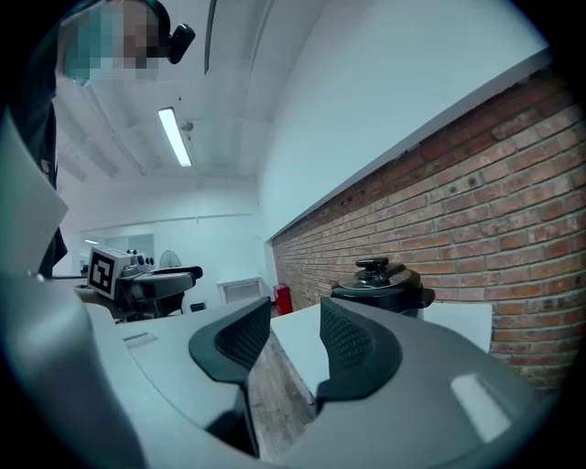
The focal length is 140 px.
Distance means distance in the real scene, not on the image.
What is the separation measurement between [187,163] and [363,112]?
9.484 feet

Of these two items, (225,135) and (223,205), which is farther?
(223,205)

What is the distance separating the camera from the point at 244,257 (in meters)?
2.856

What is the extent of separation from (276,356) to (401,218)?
166.7 centimetres

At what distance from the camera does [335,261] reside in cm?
107.3

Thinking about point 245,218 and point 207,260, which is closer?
point 207,260

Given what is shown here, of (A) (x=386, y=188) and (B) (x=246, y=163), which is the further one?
(B) (x=246, y=163)

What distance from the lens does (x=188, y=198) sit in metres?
2.656

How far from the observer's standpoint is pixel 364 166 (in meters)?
0.582

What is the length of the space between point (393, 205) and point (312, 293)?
122.9 cm

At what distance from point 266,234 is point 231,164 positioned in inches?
71.66

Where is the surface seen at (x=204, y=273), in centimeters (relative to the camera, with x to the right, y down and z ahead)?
(-187.5, 87.9, 249.7)

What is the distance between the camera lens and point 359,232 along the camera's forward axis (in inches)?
32.67

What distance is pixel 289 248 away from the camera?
2011 mm

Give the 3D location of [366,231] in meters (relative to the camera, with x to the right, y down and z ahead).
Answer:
(0.428, 0.002, 0.775)

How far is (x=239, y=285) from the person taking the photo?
2.563 meters

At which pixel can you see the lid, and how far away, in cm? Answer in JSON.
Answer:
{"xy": [377, 278], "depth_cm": 31.6}

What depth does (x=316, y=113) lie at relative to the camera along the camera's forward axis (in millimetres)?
843
